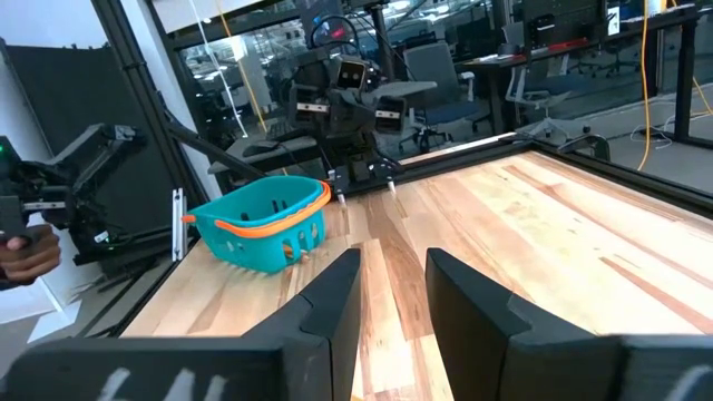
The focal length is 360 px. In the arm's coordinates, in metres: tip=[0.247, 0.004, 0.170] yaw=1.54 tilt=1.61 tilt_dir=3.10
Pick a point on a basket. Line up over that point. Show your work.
Basket: pixel (264, 223)
Where the gripper would land: below the picture
Offset right in the picture ≈ -0.161 m
Offset up in the picture ≈ 0.332 m
Picture right, in the arm's axes = (cos(yaw), sin(yaw)) = (cos(1.54), sin(1.54)) = (0.031, 1.000)
Picture up, in the arm's axes = (-sin(yaw), cos(yaw)) = (-1.000, 0.031)
Move = offset right × picture right + offset up × picture up = -0.161 × (0.031, 1.000) + 0.332 × (-1.000, 0.031) = (-0.337, -0.151) m
Goal = tip + move = (0.247, 0.004) + (-0.337, -0.151) = (-0.090, -0.147) m
Distance to move = √((-0.337)² + (-0.151)²) = 0.369 m
Lined up already (within 0.02 m)? 0.369 ≥ 0.02, so no
